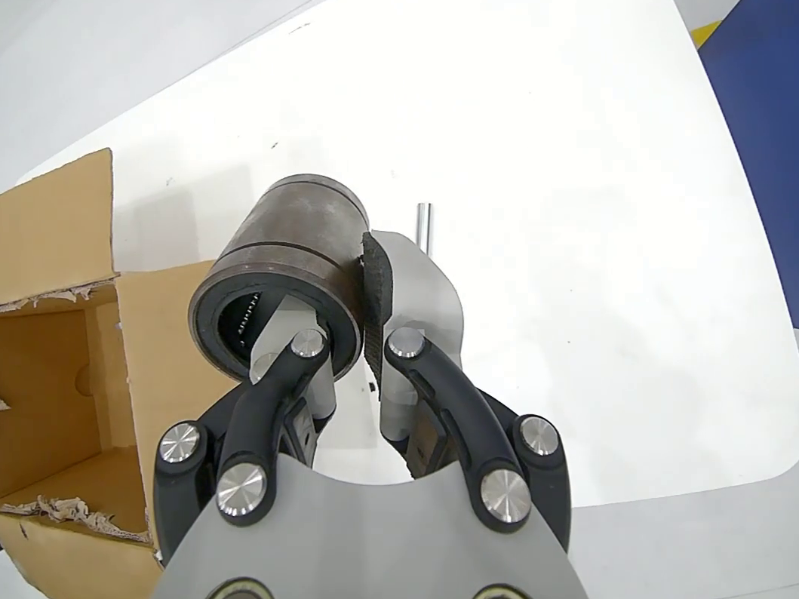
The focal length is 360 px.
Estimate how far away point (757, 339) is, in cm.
29.1
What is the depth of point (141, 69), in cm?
141.2
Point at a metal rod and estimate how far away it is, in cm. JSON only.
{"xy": [425, 222], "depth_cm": 38.7}
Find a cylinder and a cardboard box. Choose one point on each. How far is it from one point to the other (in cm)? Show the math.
Cylinder: pixel (298, 244), depth ~ 11.3 cm
Cardboard box: pixel (80, 360), depth ~ 50.5 cm
Offset across the image ~ 44.9 cm
Depth offset = 50.5 - 11.3 = 39.2 cm
Distance = sqrt(offset across the image**2 + depth offset**2) = sqrt(44.9**2 + 39.2**2) = 59.6 cm
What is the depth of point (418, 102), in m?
0.394
